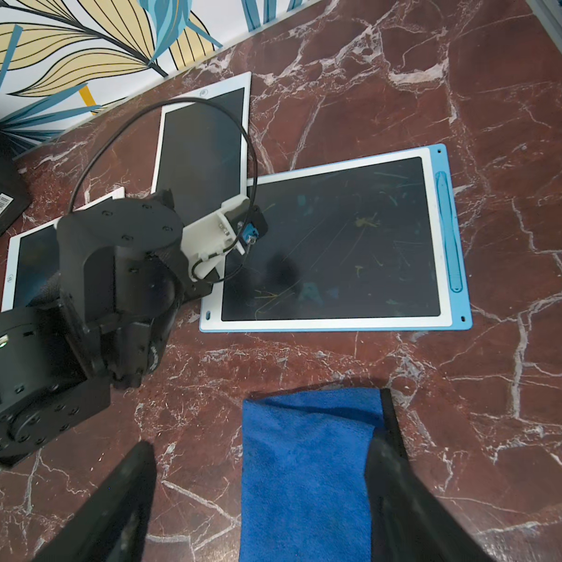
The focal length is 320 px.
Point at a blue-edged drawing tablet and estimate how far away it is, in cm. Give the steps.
Position in the image: (354, 262)
Endpoints: (334, 163), (336, 330)
Size in pixels = √((336 - 334)² + (330 - 163)²) = 167 px
Physical size ≈ 18.8 cm
Distance from the camera = focal length · physical size / size in pixels = 320 · 18.8 / 167 = 36.0 cm
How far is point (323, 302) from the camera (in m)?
0.34
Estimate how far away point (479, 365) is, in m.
0.28
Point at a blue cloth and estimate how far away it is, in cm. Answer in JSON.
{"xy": [307, 432], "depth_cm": 29.4}
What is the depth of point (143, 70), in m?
0.56
